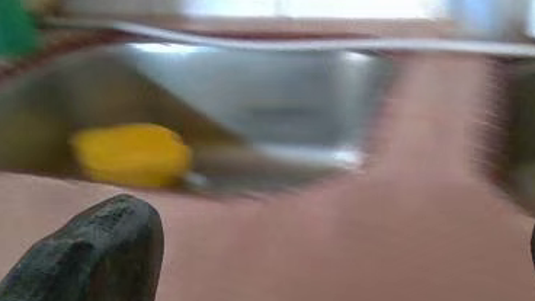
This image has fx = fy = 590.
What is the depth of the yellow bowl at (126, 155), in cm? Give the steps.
Physical size ≈ 13.6 cm
Opposite edges: (74, 155), (191, 155)
Apparent size = 191 − 74 = 117 px
Depth = focal length × physical size ÷ apparent size = 590 × 13.6 ÷ 117 = 68.6 cm
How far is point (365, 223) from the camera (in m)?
0.30
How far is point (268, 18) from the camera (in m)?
0.71
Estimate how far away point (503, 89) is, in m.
0.48
